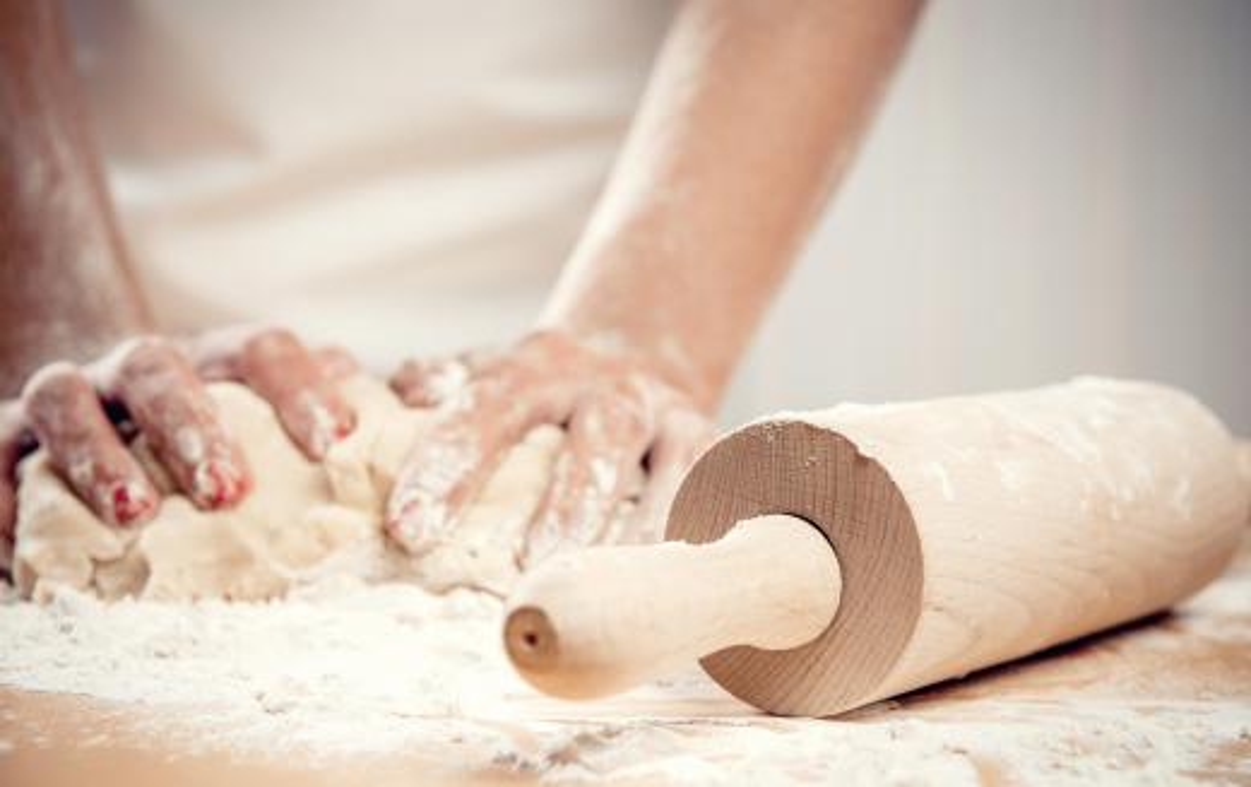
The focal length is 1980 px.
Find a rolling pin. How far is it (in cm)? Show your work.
Position in the image: (893, 545)
Edge pixels: (504, 631), (1232, 472)
Apparent size = sqrt((1232 - 504)^2 + (631 - 472)^2) = 745 px
Physical size ≈ 19.9 cm
Depth = focal length * physical size / apparent size = 1980 * 19.9 / 745 = 52.9 cm
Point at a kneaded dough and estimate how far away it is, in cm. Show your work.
Position in the image: (280, 516)
Edge pixels: (20, 545), (544, 482)
Apparent size = sqrt((544 - 20)^2 + (545 - 482)^2) = 528 px
Physical size ≈ 18.1 cm
Depth = focal length * physical size / apparent size = 1980 * 18.1 / 528 = 67.9 cm
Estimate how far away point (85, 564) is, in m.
0.670
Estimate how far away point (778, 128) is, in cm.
85.1
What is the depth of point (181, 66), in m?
0.928
